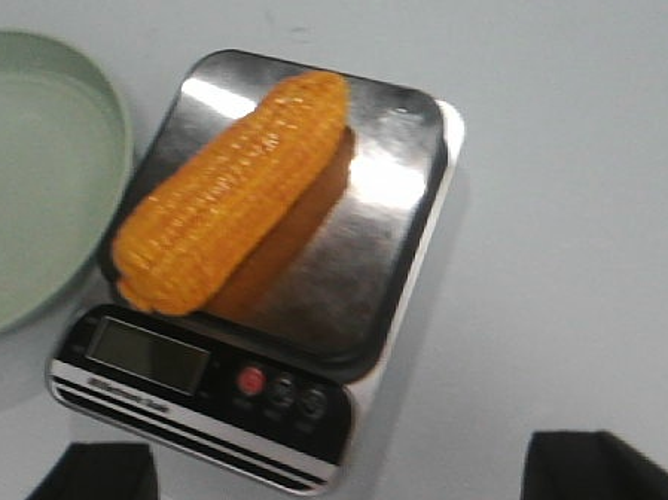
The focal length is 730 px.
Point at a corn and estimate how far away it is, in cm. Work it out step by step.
Pixel: (200, 223)
Edge pixels: (129, 302), (333, 73)
Size in the image = √((333 − 129)² + (302 − 73)²) = 307 px
True size ≈ 13.3 cm
Distance = focal length × true size / size in the image = 730 × 13.3 / 307 = 31.6 cm
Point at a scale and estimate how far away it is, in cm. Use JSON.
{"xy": [259, 383], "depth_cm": 32.0}
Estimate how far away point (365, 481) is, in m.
0.32
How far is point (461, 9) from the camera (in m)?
0.42
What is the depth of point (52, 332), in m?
0.37
